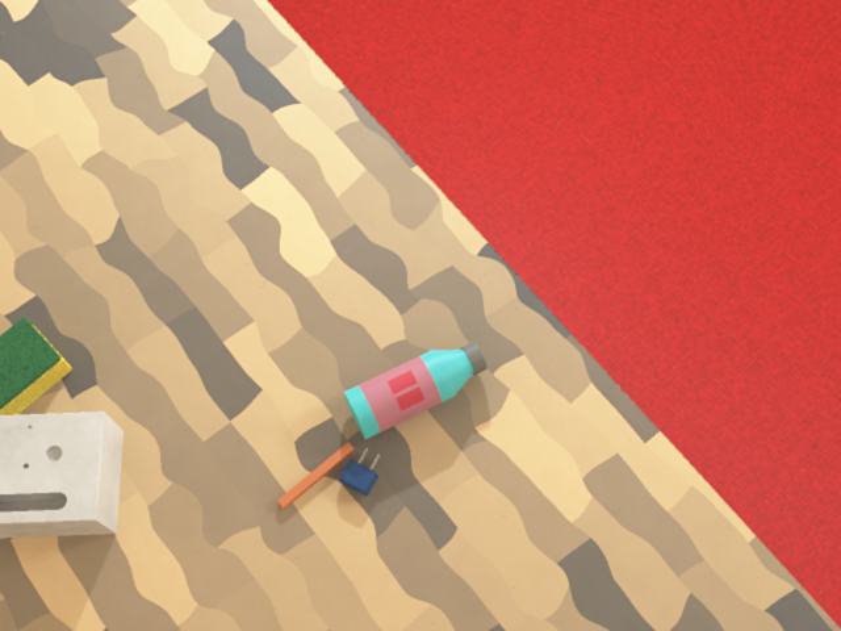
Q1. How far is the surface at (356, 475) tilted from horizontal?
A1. approximately 1°

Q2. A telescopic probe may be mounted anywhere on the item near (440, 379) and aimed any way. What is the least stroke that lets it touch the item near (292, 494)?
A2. approximately 1.4 centimeters

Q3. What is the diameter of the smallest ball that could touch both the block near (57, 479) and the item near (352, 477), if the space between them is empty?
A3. approximately 20.9 centimeters

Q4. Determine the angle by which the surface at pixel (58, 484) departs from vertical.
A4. approximately 90°

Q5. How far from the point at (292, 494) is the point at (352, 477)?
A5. approximately 6.0 centimeters

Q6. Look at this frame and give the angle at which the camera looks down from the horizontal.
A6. approximately 68°

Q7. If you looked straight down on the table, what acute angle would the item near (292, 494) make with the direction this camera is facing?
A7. approximately 52°

